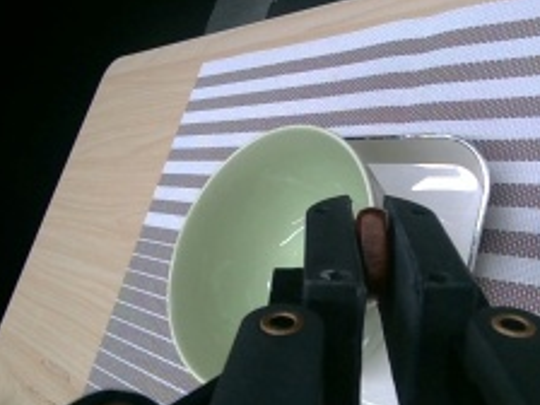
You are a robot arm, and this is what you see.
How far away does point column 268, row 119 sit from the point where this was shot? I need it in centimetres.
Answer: 37.5
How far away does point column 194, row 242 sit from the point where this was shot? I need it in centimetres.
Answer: 27.5
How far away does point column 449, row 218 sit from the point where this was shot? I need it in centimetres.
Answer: 24.5
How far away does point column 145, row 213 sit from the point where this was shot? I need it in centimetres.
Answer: 44.4
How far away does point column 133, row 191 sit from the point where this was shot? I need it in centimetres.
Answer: 47.2
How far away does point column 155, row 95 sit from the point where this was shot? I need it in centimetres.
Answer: 51.0
